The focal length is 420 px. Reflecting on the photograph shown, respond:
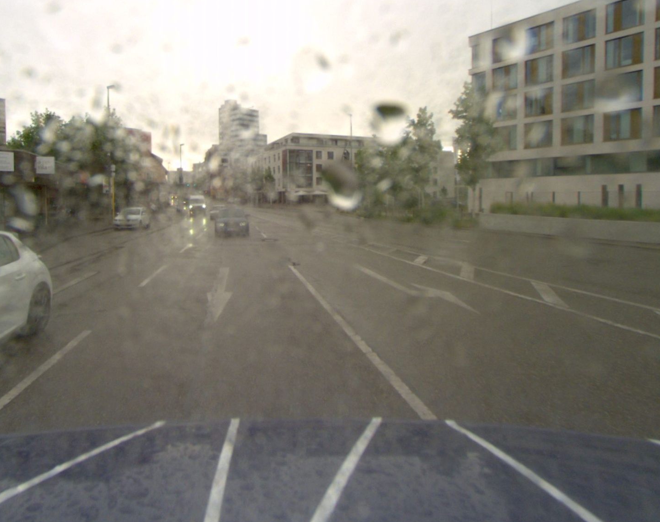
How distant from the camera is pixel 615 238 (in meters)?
16.4

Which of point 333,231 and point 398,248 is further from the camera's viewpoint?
point 333,231

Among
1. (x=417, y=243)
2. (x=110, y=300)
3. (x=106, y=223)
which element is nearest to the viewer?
(x=110, y=300)

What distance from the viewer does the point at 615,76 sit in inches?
1693

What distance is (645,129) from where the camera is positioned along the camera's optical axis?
4216cm

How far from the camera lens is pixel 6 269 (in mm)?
4452

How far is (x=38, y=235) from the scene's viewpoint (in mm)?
18507

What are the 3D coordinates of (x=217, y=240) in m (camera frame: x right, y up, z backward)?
(-5.44, 0.97, -19.31)

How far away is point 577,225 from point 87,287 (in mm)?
16687

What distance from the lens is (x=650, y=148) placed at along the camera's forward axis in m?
42.2

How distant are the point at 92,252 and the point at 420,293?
1228 centimetres

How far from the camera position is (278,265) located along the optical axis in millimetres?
11420

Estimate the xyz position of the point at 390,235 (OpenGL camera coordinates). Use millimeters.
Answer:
(2491, 1216, -20219)

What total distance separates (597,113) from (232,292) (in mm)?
46784

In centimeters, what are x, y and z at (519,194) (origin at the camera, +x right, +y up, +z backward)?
(1924, 749, -4992)

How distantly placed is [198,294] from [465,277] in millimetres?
5777

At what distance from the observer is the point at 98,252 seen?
48.1 ft

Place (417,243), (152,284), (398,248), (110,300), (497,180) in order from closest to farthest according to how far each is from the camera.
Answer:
1. (110,300)
2. (152,284)
3. (398,248)
4. (417,243)
5. (497,180)

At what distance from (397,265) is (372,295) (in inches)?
141

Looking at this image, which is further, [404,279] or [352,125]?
[352,125]

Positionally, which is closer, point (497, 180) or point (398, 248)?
point (398, 248)

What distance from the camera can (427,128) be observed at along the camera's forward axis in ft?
90.0

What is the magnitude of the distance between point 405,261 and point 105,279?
7882 mm
